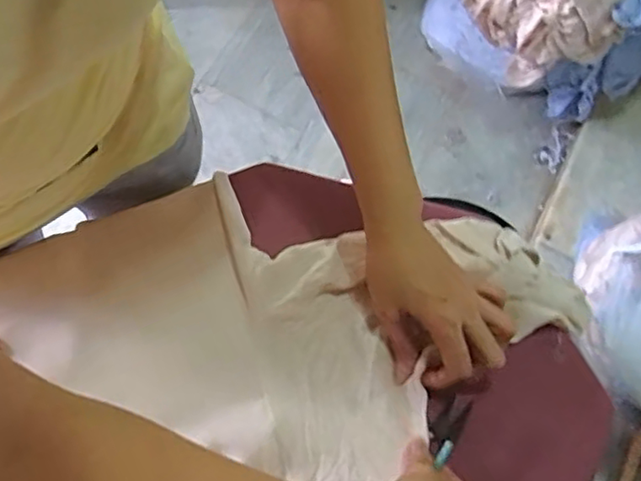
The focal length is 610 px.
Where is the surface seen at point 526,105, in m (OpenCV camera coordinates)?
(0.508, -0.340, 1.545)

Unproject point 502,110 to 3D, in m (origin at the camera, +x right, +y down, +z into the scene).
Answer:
(0.453, -0.330, 1.554)

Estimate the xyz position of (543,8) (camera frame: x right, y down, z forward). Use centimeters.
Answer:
(43.5, -45.9, 120.4)

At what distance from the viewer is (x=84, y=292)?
52.3 cm

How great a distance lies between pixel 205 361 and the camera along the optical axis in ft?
1.670

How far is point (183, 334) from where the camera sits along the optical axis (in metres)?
0.517

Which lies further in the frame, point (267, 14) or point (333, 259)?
point (267, 14)

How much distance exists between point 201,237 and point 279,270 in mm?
79

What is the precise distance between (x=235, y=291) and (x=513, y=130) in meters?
1.199

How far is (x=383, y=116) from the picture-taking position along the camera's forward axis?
0.464 metres

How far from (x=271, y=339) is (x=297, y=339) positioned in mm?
22

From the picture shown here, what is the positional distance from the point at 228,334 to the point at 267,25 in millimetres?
1231

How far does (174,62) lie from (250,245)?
0.180m

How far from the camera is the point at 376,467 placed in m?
0.474

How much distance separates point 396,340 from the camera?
20.13 inches

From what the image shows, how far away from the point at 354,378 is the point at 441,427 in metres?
0.075

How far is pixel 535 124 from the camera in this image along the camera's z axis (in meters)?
1.547

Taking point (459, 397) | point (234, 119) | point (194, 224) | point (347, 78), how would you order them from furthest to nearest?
point (234, 119) > point (194, 224) > point (459, 397) > point (347, 78)

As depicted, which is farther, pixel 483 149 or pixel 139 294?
pixel 483 149

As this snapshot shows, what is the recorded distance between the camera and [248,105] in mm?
1525

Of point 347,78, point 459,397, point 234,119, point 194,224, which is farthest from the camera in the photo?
point 234,119

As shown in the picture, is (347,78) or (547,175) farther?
(547,175)

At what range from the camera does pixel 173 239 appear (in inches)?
21.65
